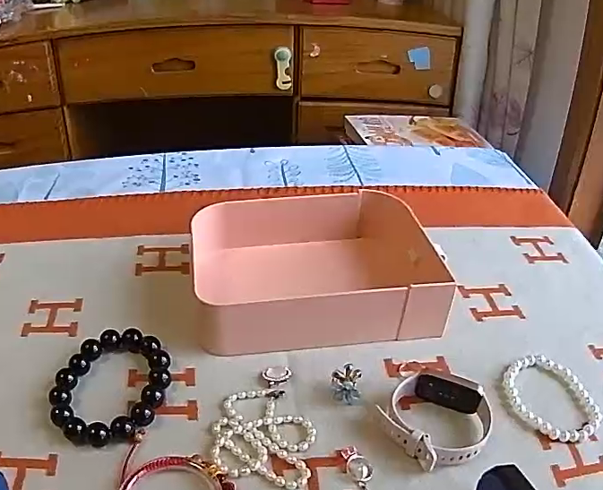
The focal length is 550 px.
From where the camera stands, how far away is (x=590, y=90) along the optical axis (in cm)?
87.8

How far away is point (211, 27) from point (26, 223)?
68.0 cm

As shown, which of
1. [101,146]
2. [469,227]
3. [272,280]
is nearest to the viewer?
[272,280]

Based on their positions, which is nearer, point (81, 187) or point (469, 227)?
point (469, 227)

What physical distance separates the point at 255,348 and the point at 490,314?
0.189m

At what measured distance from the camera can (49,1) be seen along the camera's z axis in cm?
127.9

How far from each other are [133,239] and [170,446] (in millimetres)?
231

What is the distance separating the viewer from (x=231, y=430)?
31.1 centimetres

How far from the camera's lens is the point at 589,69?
87.2cm

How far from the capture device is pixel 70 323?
15.27 inches

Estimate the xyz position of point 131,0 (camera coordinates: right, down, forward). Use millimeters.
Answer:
(-409, -633, 1256)

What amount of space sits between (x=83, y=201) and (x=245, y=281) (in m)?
0.223

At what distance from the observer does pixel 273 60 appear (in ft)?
3.554

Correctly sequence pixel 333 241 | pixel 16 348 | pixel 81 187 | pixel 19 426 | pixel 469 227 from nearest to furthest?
pixel 19 426 < pixel 16 348 < pixel 333 241 < pixel 469 227 < pixel 81 187

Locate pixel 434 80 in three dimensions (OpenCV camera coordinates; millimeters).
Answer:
(287, -356, 1125)

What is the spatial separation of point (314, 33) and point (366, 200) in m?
0.703

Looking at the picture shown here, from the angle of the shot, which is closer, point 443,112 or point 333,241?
point 333,241

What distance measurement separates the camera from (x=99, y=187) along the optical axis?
567 mm

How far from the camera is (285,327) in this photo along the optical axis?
36.4 cm

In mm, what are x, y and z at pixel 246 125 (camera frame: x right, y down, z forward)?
(-128, -292, 1323)

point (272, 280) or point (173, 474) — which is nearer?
point (173, 474)

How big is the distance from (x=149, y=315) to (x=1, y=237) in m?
0.206

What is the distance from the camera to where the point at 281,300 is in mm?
351
